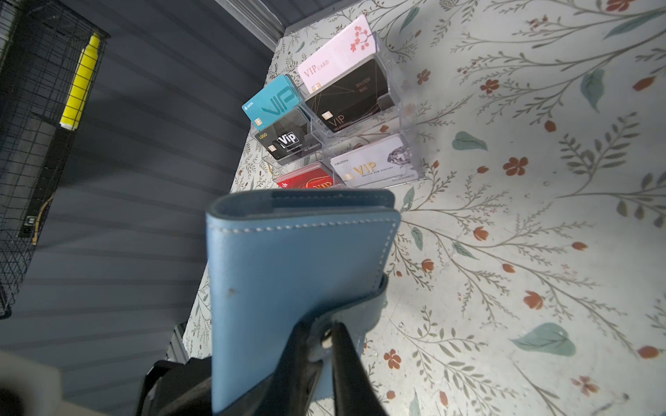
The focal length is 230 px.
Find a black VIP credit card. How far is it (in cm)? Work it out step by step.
Position in the image: (345, 101)
Endpoints: (320, 119), (386, 79)
Size in pixels = sqrt((386 - 320)^2 + (119 - 79)^2) = 77 px
Physical size: about 8.1 cm
Depth = focal length * physical size / size in pixels = 230 * 8.1 / 77 = 24.2 cm
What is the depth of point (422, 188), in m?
0.249
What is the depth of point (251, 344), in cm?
8.7
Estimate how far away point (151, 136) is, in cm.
47.7
